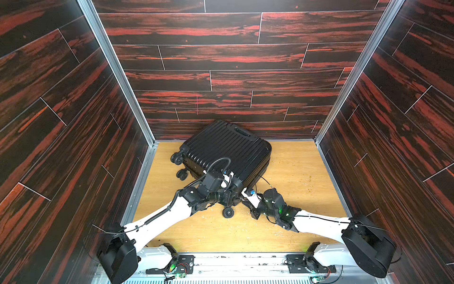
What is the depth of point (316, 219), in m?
0.550
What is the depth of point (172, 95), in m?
0.983
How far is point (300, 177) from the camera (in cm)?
104.0
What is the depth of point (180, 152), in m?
0.905
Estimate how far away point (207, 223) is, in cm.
87.1
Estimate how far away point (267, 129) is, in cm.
116.1
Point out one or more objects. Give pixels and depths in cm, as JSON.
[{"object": "silver aluminium front rail", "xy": [211, 268], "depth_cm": 74.6}]
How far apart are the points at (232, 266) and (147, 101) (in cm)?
97.3
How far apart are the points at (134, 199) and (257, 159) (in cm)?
73.1
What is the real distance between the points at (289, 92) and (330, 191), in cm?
60.1
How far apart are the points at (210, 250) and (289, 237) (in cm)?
37.7
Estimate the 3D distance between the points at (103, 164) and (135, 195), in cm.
29.2
